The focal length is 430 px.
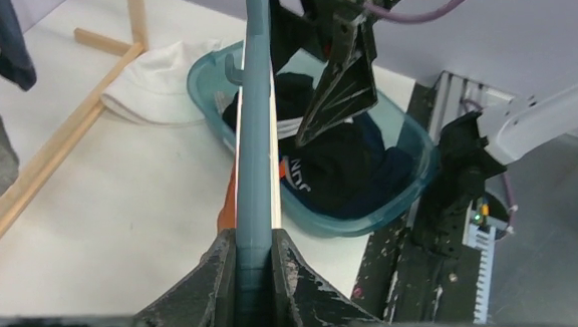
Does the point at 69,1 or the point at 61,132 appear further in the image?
the point at 69,1

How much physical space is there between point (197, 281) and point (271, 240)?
0.120 feet

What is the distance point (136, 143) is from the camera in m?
0.66

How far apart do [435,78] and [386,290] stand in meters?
0.49

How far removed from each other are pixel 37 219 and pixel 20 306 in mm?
121

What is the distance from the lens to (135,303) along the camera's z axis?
1.691 ft

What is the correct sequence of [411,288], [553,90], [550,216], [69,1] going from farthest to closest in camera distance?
[69,1] → [550,216] → [411,288] → [553,90]

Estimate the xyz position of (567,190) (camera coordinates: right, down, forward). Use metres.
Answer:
(0.456, 0.045, 0.739)

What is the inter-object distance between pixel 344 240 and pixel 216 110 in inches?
11.44

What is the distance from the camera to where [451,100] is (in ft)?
2.72

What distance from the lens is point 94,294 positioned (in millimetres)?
512

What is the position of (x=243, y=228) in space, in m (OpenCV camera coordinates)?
(-0.014, 0.019, 0.127)

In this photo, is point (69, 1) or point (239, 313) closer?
point (239, 313)

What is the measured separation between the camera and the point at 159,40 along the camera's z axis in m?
0.81

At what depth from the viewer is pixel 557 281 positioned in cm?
62.8

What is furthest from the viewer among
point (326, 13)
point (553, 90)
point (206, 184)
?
point (206, 184)

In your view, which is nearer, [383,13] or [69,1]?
[383,13]

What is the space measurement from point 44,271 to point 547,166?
796 millimetres

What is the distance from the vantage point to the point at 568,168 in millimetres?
771

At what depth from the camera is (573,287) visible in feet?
2.06

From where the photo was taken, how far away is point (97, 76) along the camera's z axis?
0.73 meters

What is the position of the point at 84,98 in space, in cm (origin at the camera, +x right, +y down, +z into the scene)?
(-31.8, -10.0, 65.6)

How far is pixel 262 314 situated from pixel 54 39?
2.721 feet
